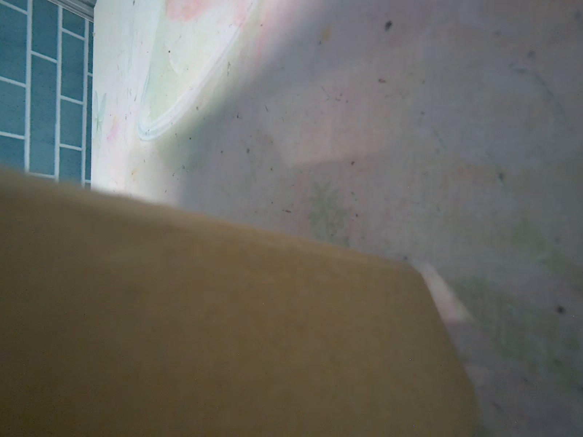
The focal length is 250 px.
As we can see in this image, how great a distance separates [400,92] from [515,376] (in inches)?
3.84

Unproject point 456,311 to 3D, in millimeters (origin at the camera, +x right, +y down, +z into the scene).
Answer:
(56, 30, 80)

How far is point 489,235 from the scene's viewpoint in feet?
0.245

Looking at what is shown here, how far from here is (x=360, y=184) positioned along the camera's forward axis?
0.106 m

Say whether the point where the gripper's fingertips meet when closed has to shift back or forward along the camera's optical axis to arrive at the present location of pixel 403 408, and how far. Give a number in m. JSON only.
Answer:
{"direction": "back", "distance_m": 0.036}

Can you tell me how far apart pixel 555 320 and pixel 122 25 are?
1.744 ft

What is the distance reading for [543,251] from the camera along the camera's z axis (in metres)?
0.066

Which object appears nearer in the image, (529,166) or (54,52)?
(529,166)

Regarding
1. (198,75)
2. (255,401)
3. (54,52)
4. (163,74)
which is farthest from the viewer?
(54,52)

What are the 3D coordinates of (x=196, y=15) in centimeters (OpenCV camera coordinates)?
(-7.9, -16.0, 21.8)

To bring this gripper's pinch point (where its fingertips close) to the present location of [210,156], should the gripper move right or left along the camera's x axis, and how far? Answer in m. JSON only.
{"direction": "left", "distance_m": 0.066}

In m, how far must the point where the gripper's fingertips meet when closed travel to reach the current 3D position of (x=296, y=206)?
0.071

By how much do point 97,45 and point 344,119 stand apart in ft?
1.975

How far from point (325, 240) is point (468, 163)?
6.3 centimetres

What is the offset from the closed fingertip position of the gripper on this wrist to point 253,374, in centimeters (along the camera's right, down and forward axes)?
(-1.0, -2.9, -5.1)

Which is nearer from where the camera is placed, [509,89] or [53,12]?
[509,89]

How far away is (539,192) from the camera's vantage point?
0.067m

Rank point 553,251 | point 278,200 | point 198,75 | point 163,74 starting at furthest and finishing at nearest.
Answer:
point 163,74 > point 198,75 > point 278,200 > point 553,251

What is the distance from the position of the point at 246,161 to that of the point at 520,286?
0.145m

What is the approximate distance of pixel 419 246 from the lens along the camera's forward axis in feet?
0.291

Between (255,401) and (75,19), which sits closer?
(255,401)

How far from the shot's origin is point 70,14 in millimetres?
557

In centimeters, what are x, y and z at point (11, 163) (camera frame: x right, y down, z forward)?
(-52.5, -9.6, 49.4)

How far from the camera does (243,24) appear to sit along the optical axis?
0.171m

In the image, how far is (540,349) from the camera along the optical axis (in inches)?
2.56

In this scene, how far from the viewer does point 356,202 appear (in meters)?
0.107

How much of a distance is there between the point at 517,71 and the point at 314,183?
3.17 inches
